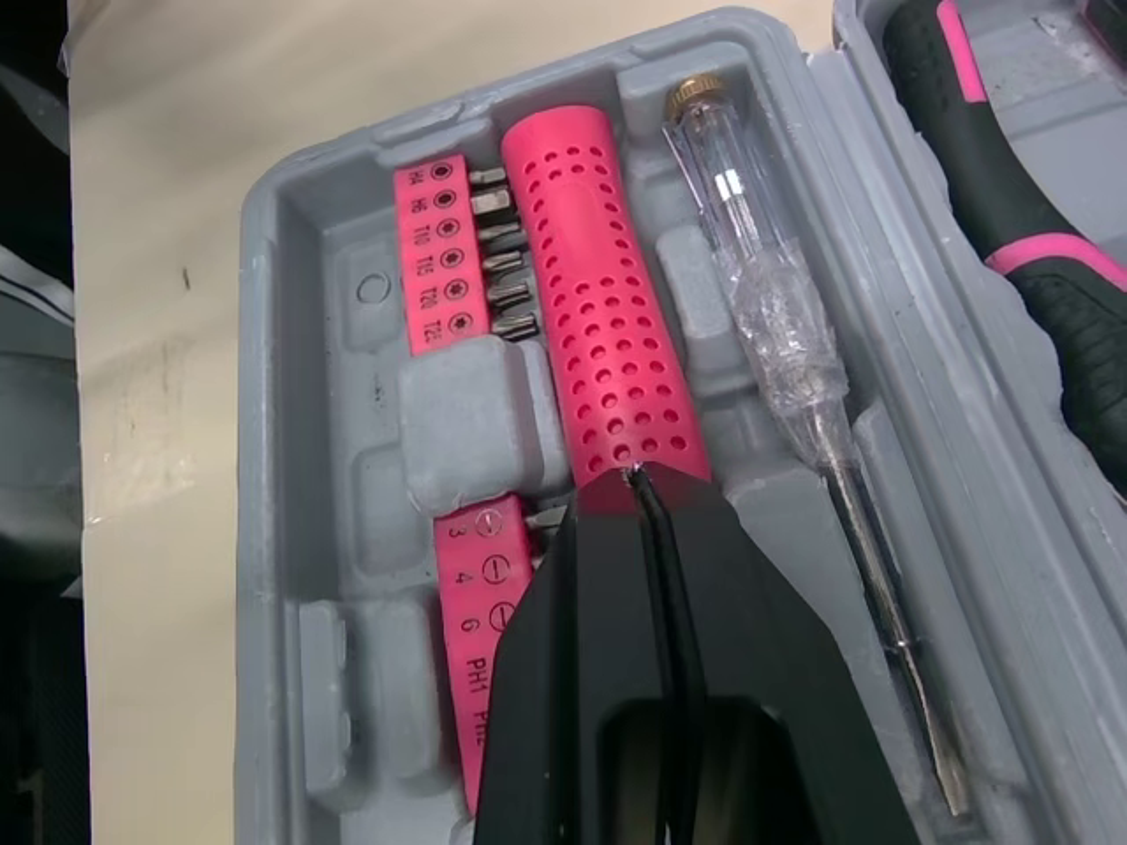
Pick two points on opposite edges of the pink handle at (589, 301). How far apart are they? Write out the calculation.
True size ≈ 2.0 cm
Edges: (544, 312), (653, 288)
Apparent size = √((653 - 544)² + (312 - 288)²) = 112 px
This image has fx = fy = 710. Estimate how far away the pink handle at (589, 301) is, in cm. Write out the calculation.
Distance from the camera = focal length × true size / apparent size = 710 × 2.0 / 112 = 12.7 cm
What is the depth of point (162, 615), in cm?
14.2
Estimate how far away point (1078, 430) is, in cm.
10.2
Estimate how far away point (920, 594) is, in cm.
10.2
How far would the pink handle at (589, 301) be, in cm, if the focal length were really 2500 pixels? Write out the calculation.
Distance from the camera = focal length × true size / apparent size = 2500 × 2.0 / 112 = 44.6 cm
